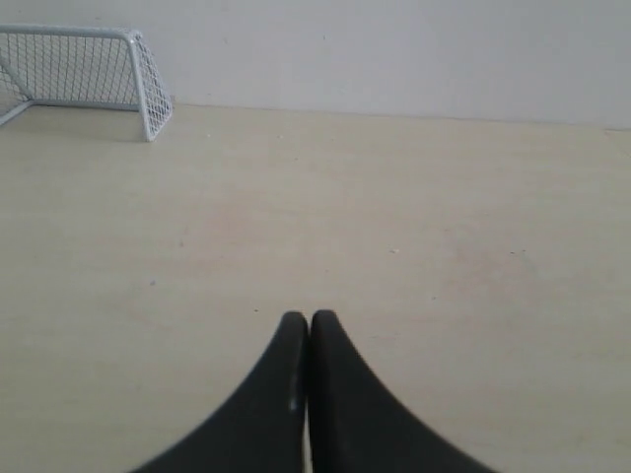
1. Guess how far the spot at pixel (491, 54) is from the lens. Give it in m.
0.607m
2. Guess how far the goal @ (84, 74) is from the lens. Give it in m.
0.636m
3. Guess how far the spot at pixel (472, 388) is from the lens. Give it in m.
0.317m
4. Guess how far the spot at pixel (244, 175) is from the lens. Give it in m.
0.528m
